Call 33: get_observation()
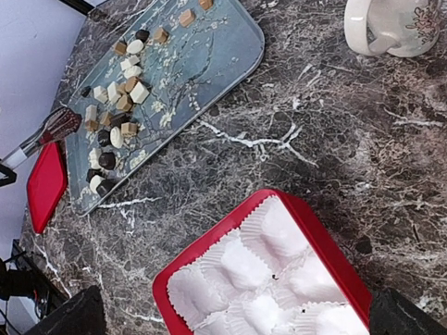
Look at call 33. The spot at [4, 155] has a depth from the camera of 72 cm.
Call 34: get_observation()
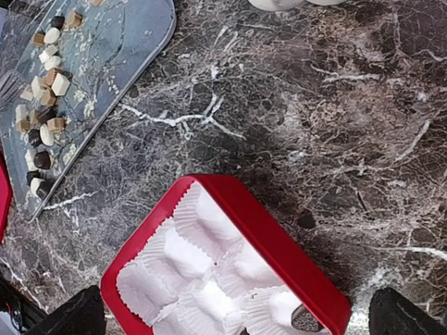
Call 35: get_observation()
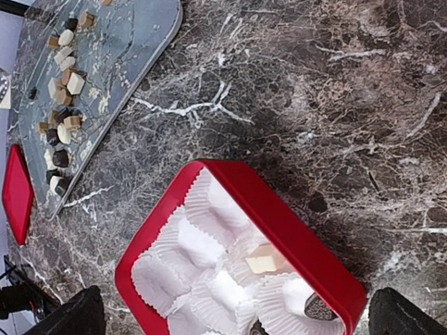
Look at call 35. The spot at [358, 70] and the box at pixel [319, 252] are 15 cm apart.
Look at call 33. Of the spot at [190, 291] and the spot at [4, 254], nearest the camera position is the spot at [190, 291].
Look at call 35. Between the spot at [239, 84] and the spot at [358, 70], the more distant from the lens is the spot at [239, 84].
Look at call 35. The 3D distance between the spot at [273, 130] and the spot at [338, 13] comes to 12 cm.
